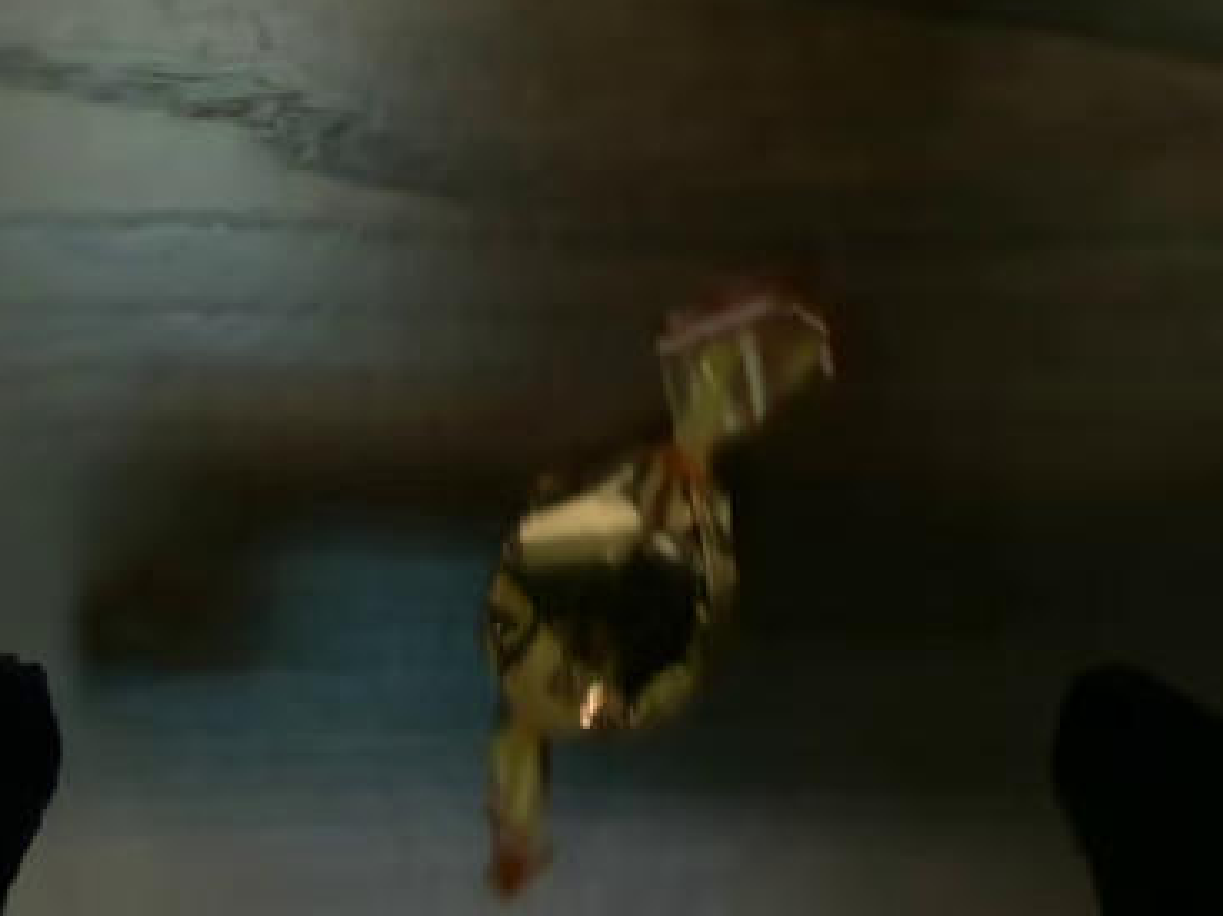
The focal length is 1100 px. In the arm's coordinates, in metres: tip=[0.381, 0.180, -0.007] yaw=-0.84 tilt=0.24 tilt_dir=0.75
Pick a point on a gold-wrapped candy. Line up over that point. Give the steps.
Gold-wrapped candy: at (614, 591)
Going straight down, the gripper lands at: (577, 661)
Error right in the image ~ 0.003 m
Error up in the image ~ 0.009 m
Image right, in the arm's axes = (cos(yaw), sin(yaw)) = (cos(-0.84), sin(-0.84)) = (0.667, -0.745)
Image up, in the arm's axes = (-sin(yaw), cos(yaw)) = (0.745, 0.667)
Move = error right * image right + error up * image up = 0.003 * (0.667, -0.745) + 0.009 * (0.745, 0.667) = (0.009, 0.004) m
Target = tip + move = (0.381, 0.180) + (0.009, 0.004) = (0.390, 0.184) m
Distance to move = sqrt(0.009**2 + 0.004**2) = 0.010 m
Lined up to begin with (within 0.02 m)? 0.010 < 0.02, so yes
